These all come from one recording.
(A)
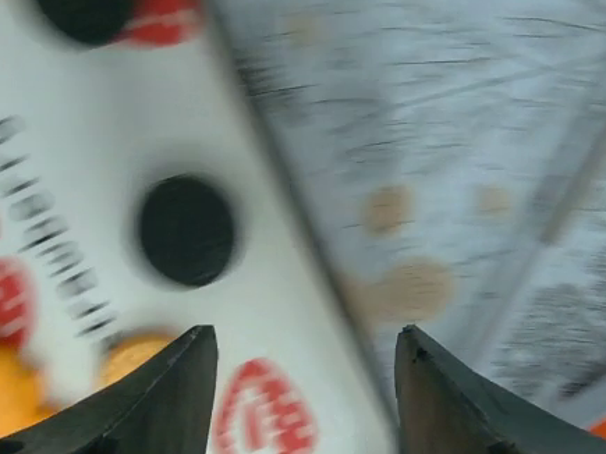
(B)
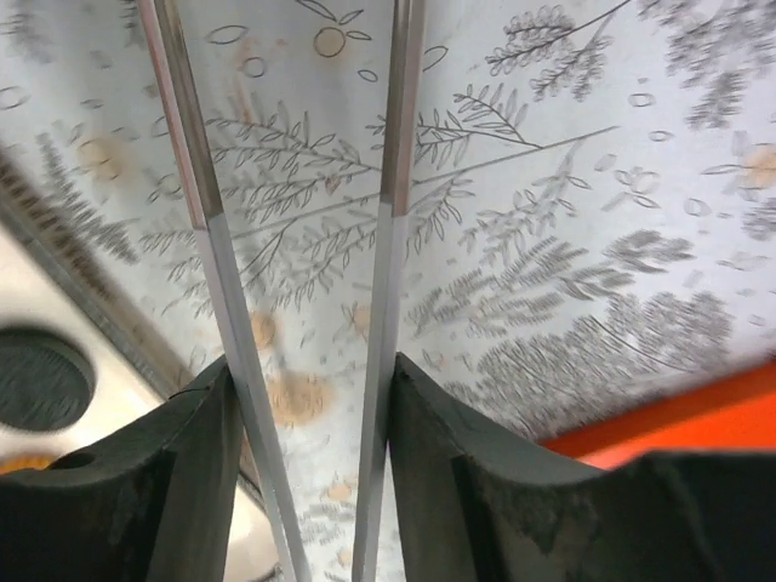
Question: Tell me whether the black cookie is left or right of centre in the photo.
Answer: left

